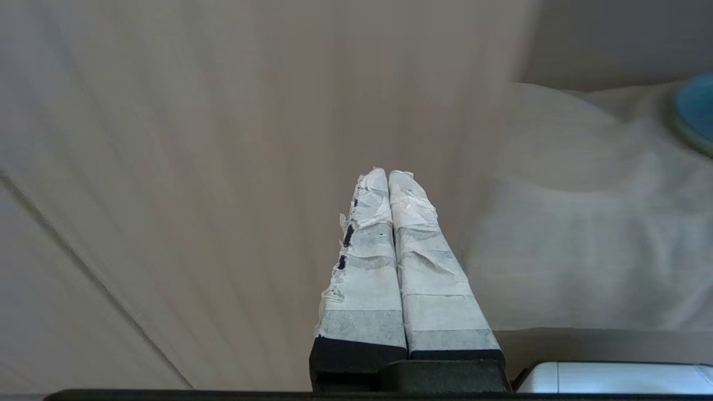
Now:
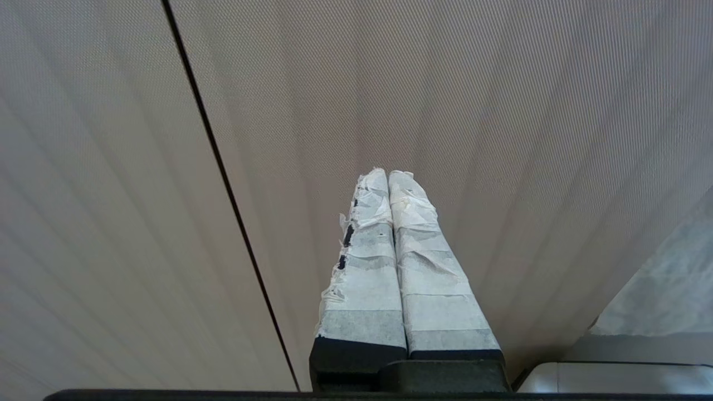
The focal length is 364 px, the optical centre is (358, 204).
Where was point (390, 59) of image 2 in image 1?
[80, 49]
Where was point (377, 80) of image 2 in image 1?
[80, 71]
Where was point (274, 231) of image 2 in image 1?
[67, 224]
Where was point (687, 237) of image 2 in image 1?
[510, 236]
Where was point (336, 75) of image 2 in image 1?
[34, 65]
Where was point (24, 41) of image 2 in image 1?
out of view
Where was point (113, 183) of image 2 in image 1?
out of view
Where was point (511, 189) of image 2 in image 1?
[280, 184]
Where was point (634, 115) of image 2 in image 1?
[365, 108]
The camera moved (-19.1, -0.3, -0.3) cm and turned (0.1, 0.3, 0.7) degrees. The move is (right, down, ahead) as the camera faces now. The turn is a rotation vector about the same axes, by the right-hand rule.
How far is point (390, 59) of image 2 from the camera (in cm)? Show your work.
Same point in image 1: (80, 49)
Lens distortion: small
With the camera's turn undone = (80, 49) rotated by (-0.1, -0.3, -0.7) degrees = (75, 53)
Parallax in x = 75 - 390 = -315 px
Pixels from centre = 75 - 358 = -283 px
Depth = (focal length * move right - pixels from centre * move ahead) / parallax = (364 * (-19.1) - (-283) * (-0.3)) / (-315) = (-6952.4 - 84.9) / (-315) = -7037.3 / (-315) = 22.3 cm
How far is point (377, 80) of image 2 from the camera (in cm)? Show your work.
Same point in image 1: (80, 71)
Lens distortion: small
With the camera's turn undone = (80, 71) rotated by (-0.1, -0.3, -0.7) degrees = (76, 75)
Parallax in x = 76 - 377 = -301 px
Pixels from centre = 76 - 358 = -282 px
Depth = (focal length * move right - pixels from centre * move ahead) / parallax = (364 * (-19.1) - (-282) * (-0.3)) / (-301) = (-6952.4 - 84.6) / (-301) = -7037 / (-301) = 23.4 cm
